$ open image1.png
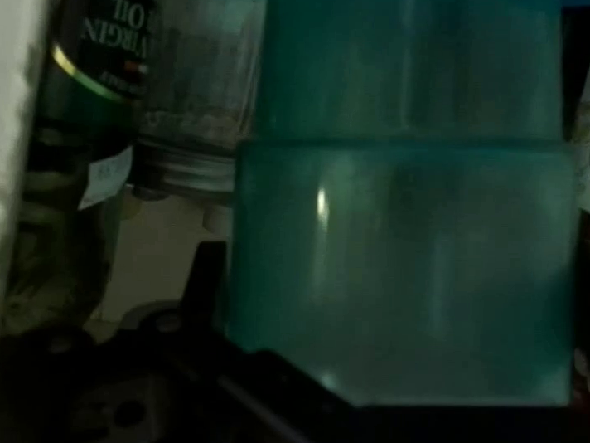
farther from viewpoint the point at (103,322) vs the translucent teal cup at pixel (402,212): the point at (103,322)
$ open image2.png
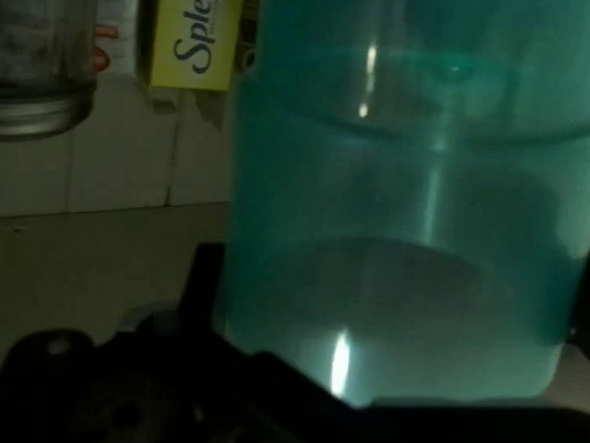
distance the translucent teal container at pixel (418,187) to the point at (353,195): 1.3 centimetres
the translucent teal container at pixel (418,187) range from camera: 12.6 centimetres
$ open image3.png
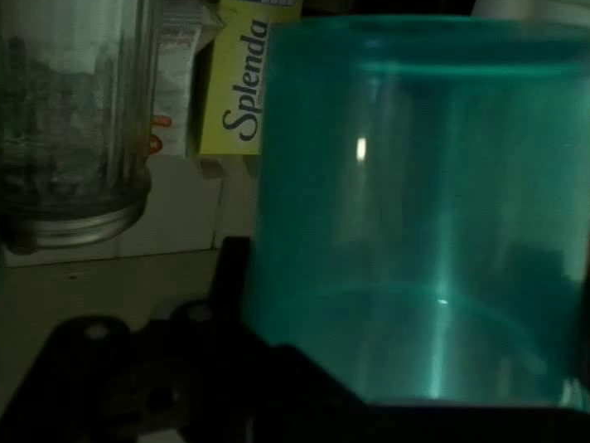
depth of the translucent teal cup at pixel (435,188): 12.1 centimetres
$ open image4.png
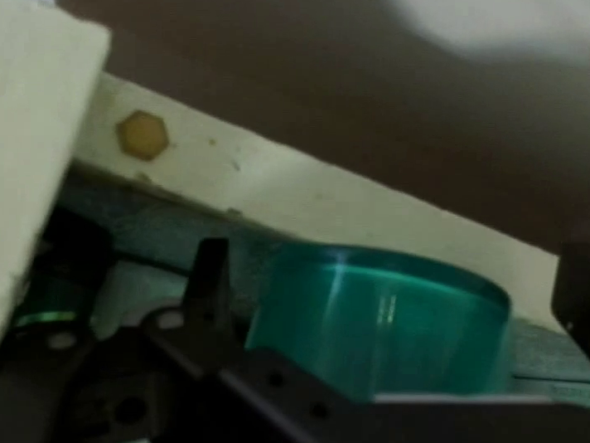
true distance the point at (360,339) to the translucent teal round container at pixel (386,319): 0.7 centimetres
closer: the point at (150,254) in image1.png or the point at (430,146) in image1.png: the point at (430,146) in image1.png
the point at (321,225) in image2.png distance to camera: 13.0 centimetres
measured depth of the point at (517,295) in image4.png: 17.5 centimetres
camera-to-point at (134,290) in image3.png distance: 44.6 centimetres
